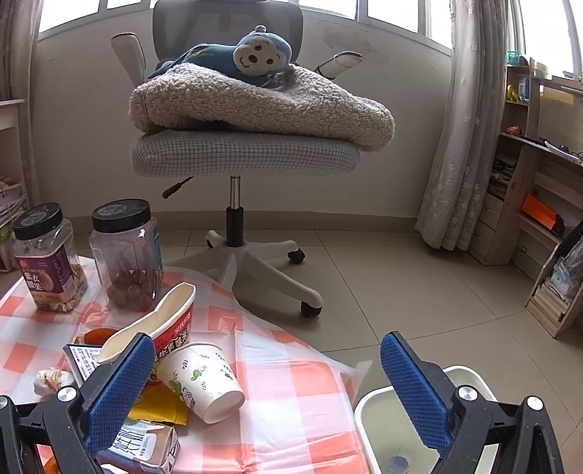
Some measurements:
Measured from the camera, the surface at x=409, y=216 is 58.5 in away.
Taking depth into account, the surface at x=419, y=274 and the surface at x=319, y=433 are 39.6 in apart.
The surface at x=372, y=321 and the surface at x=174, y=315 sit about 27.0 in from each other.
